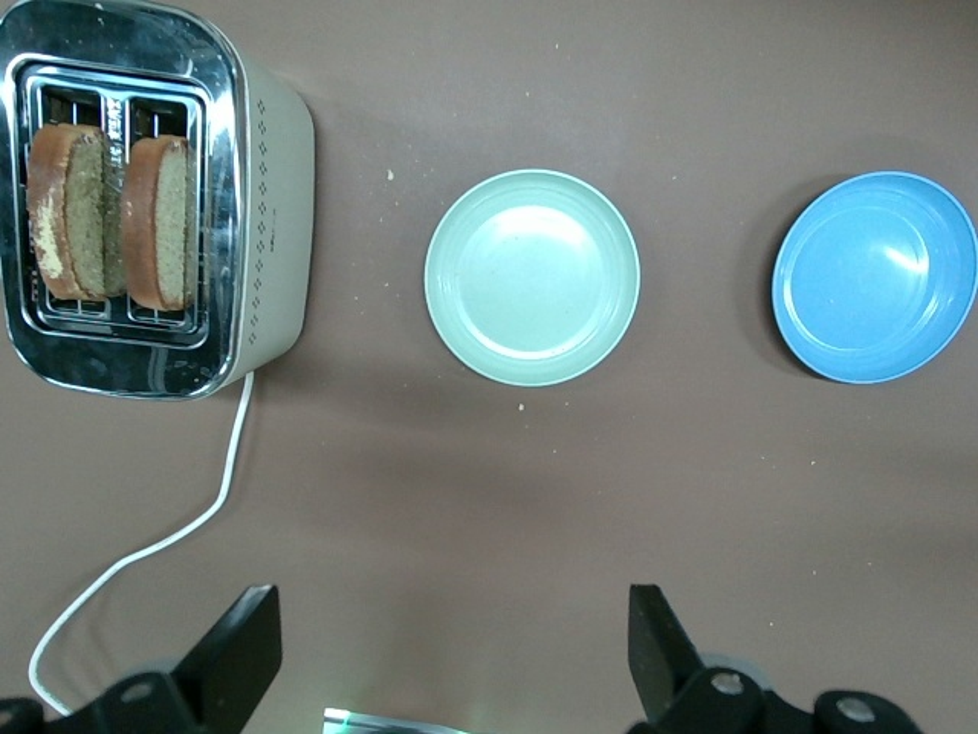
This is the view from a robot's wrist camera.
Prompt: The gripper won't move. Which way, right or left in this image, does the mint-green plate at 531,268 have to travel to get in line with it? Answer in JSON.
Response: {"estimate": "left"}

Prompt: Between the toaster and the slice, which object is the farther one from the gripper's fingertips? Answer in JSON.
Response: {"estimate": "toaster"}

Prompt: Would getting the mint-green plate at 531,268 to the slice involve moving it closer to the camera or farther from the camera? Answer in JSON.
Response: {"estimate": "closer"}

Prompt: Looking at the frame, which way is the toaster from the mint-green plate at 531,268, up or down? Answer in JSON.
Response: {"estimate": "up"}

